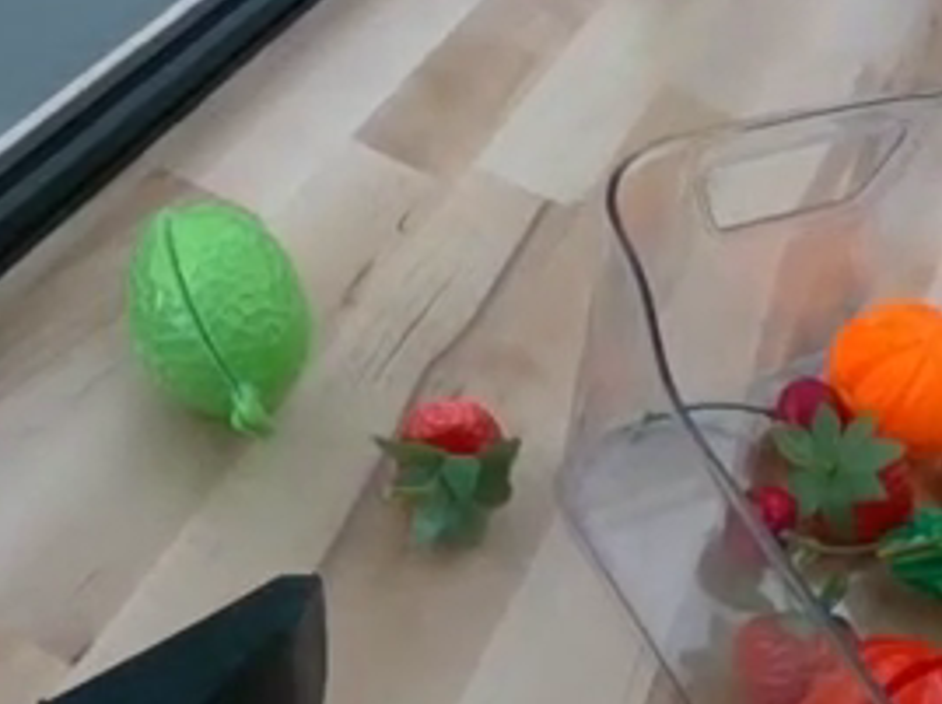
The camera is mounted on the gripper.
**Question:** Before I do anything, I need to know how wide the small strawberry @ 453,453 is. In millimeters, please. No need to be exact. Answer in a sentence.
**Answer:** It's about 34 mm across.

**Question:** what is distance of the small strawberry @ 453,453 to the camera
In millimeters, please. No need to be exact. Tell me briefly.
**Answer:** 306 mm from the camera.

